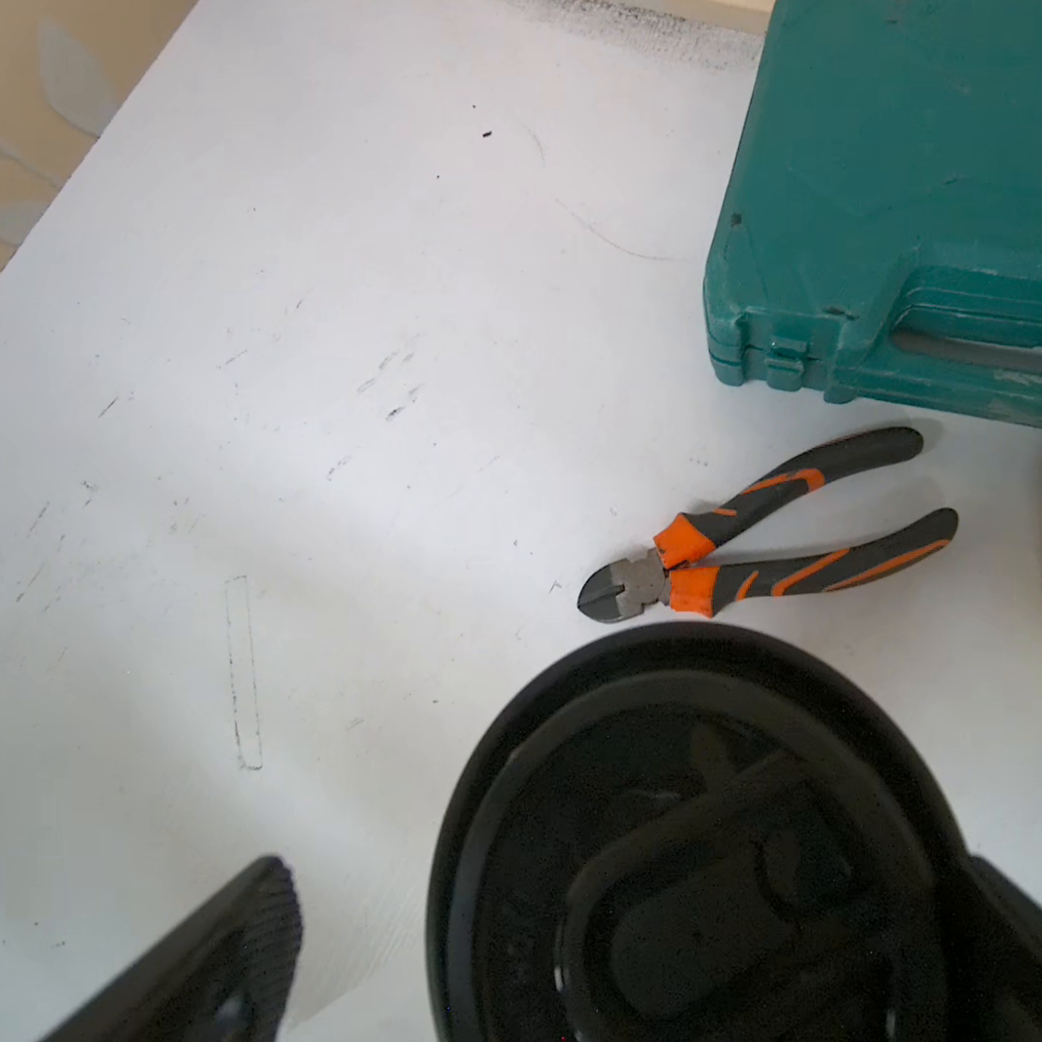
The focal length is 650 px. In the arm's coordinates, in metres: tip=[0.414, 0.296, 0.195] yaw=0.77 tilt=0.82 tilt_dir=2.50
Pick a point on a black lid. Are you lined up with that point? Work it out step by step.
Black lid: at (698, 850)
Going straight down, the gripper lands at: (617, 898)
Offset right in the image ≈ 0.012 m
Offset up in the image ≈ 0.007 m
Image right, in the arm's axes = (cos(yaw), sin(yaw)) = (cos(0.77), sin(0.77)) = (0.718, 0.696)
Image up, in the arm's axes = (-sin(yaw), cos(yaw)) = (-0.696, 0.718)
Move = offset right · image right + offset up · image up = 0.012 · (0.718, 0.696) + 0.007 · (-0.696, 0.718) = (0.004, 0.013) m
Goal = tip + move = (0.414, 0.296) + (0.004, 0.013) = (0.418, 0.309) m
Length of the move = √(0.004² + 0.013²) = 0.014 m
Lined up (within 0.02 m)? 0.014 < 0.02, so yes
